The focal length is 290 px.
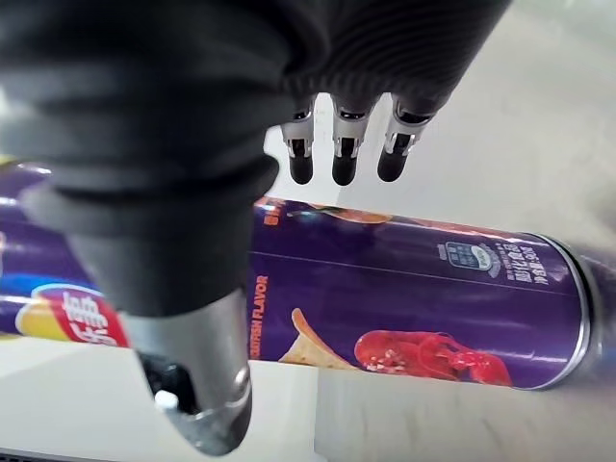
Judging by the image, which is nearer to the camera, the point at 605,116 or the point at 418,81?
the point at 418,81

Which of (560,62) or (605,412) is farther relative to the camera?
(560,62)

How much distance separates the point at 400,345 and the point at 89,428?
0.76 m

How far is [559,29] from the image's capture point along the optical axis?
0.18m

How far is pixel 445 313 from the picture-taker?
11.5cm

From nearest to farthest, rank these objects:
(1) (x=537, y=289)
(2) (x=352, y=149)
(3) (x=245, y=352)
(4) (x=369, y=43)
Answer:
1. (4) (x=369, y=43)
2. (3) (x=245, y=352)
3. (1) (x=537, y=289)
4. (2) (x=352, y=149)

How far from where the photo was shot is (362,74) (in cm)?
7.3

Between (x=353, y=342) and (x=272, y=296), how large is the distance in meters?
0.04

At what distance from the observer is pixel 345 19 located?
0.06 meters

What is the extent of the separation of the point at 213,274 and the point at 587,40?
0.796 ft

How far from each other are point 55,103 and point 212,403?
0.255ft

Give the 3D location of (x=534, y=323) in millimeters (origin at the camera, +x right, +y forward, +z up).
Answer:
(99, 122, -35)

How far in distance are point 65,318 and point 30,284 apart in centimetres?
1.7

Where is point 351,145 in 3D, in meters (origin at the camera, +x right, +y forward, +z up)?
(0.028, 0.161, 0.052)

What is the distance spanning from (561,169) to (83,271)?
0.817 feet

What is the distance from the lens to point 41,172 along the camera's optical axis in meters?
0.11

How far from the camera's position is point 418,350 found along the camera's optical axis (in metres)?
0.12

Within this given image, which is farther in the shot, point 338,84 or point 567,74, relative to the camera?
point 567,74

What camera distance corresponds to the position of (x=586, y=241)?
0.15 m

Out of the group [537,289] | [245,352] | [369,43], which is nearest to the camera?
[369,43]

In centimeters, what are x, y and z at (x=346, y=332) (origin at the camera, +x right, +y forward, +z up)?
(1.8, 11.1, -3.5)

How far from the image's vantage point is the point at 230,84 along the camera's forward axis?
0.05m

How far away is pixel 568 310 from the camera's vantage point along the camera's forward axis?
12.6 cm
